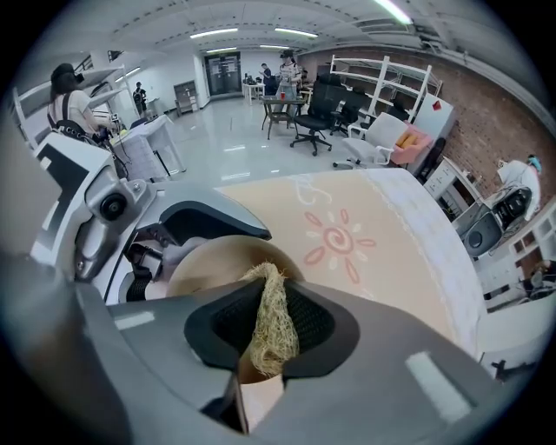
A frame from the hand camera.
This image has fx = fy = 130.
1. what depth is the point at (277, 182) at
approximately 0.238 meters
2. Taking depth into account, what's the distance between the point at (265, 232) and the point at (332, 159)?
approximately 2.063 meters
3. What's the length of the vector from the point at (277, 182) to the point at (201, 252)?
approximately 0.175 meters
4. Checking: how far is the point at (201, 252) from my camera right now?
approximately 0.111 meters
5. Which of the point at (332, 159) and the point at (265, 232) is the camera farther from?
the point at (332, 159)
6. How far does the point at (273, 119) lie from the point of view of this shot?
approximately 1.897 meters
